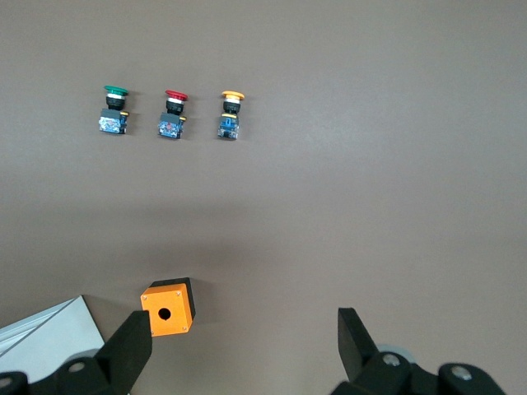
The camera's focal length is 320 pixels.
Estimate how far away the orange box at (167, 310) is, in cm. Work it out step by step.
Physical size ≈ 9.2 cm
Edges: (164, 281), (171, 333)
Size in pixels = sqrt((171 - 164)^2 + (333 - 281)^2) = 52 px
Distance from the camera = focal length * physical size / size in pixels = 320 * 9.2 / 52 = 56.6 cm
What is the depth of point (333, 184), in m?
0.583
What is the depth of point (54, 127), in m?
0.569
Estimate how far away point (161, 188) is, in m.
0.583
